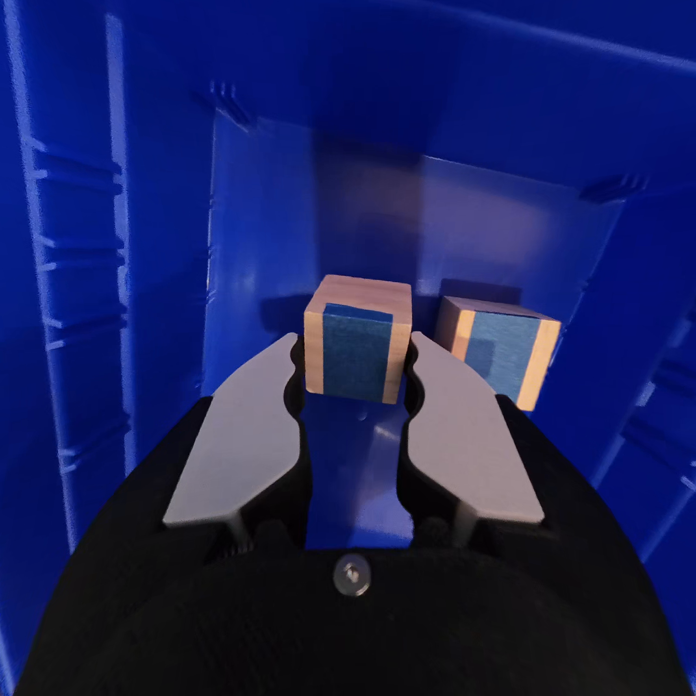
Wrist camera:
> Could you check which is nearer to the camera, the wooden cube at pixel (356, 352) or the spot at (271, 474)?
spot at (271, 474)
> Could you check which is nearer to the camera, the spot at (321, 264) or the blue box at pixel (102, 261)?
blue box at pixel (102, 261)
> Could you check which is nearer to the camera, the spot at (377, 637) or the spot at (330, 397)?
spot at (377, 637)
